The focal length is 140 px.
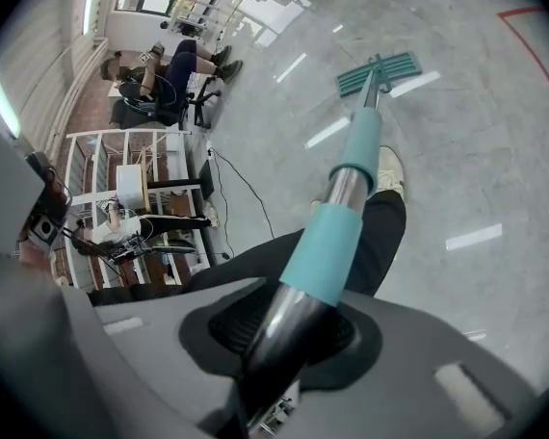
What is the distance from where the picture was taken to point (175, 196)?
1639 mm

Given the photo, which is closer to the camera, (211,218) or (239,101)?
(239,101)

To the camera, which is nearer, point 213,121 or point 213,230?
point 213,121

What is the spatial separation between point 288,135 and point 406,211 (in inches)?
24.69

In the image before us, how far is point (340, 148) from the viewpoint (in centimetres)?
49.7

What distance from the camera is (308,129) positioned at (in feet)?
1.89

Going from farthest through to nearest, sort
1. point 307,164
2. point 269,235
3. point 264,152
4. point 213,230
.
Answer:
point 213,230
point 269,235
point 264,152
point 307,164

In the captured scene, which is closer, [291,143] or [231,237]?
[291,143]

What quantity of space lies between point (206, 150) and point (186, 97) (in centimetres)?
61.2

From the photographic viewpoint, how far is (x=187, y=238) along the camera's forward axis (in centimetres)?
201.1

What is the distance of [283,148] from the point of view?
0.70 metres

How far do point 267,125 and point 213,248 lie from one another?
1.62 meters

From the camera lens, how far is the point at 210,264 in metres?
2.00

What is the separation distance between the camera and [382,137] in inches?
15.01

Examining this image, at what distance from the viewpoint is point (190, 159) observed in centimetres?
200.9

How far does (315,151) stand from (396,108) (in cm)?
36.3

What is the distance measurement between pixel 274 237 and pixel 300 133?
603 mm

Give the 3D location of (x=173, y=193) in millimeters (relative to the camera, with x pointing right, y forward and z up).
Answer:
(-1291, 1633, 323)

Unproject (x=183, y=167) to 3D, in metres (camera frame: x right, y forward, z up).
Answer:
(-1.328, 1.836, 0.728)

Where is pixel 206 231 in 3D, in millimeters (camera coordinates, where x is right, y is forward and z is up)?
(-934, 1897, -171)

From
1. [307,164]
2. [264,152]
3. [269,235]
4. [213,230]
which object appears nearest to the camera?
[307,164]

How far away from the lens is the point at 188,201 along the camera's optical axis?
173.8 centimetres

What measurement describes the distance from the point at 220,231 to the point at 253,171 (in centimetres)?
87.9
